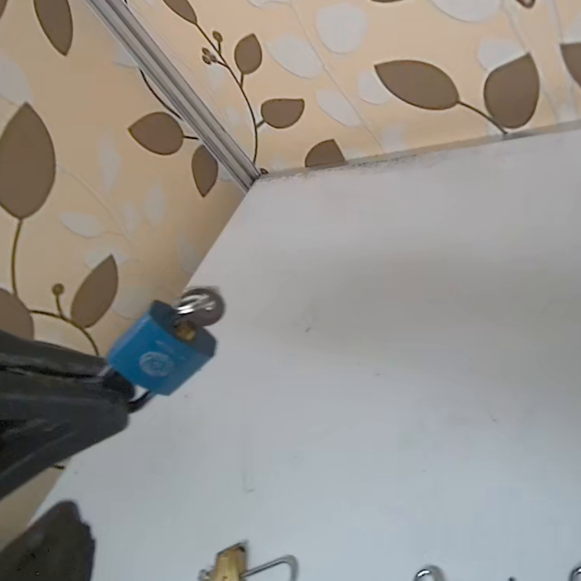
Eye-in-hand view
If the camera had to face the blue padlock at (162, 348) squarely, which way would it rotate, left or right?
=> left
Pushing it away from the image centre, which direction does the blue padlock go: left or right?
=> left
